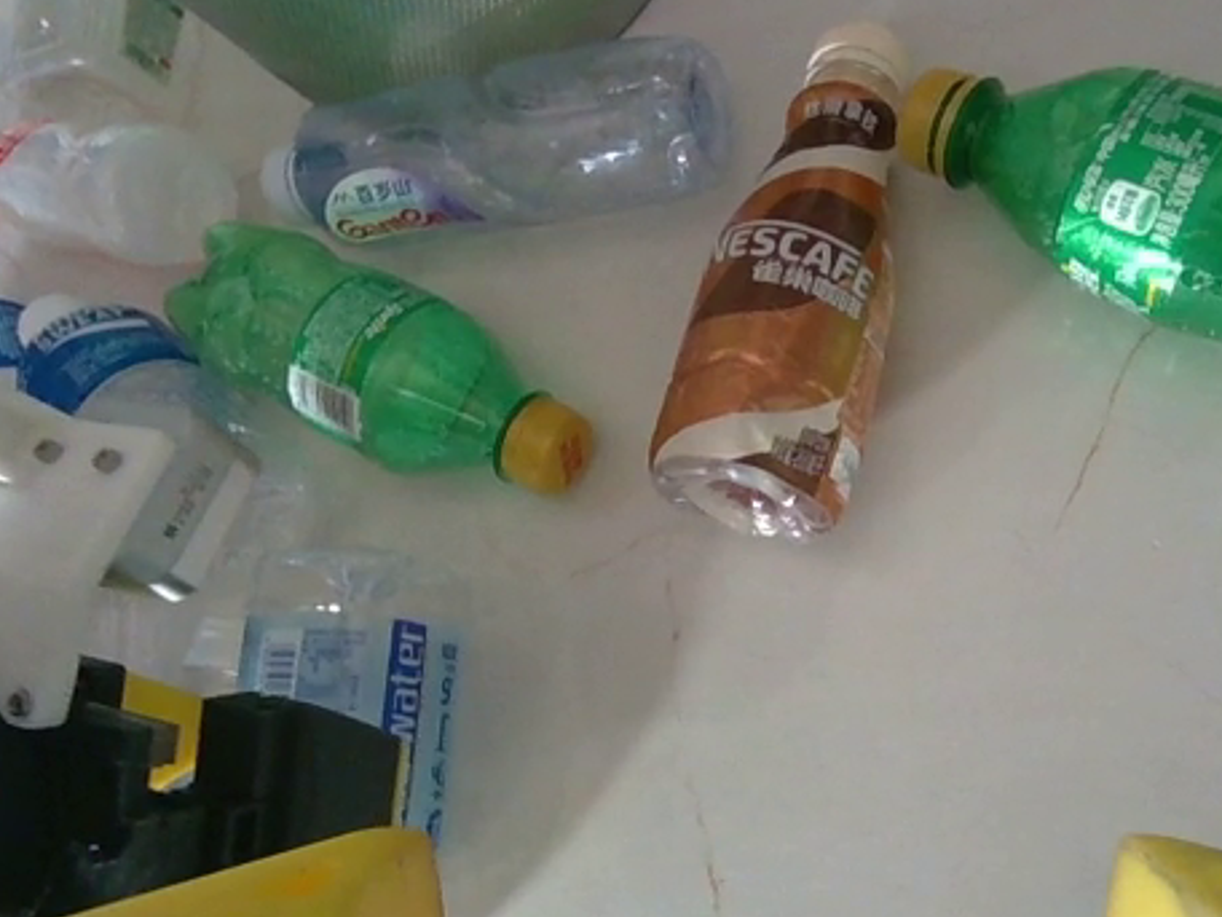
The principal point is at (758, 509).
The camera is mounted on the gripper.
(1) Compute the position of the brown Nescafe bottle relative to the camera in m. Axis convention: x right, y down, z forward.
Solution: [0.007, -0.050, 0.284]
